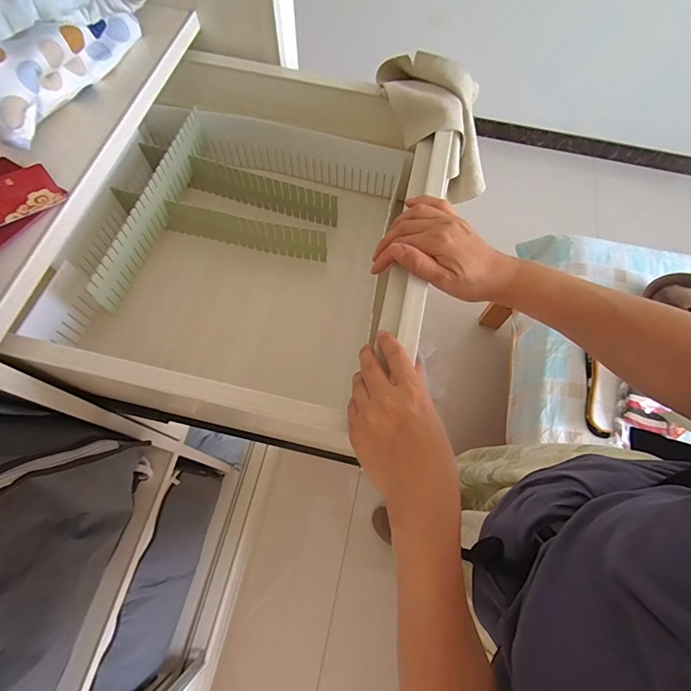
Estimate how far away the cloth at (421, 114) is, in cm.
49.7
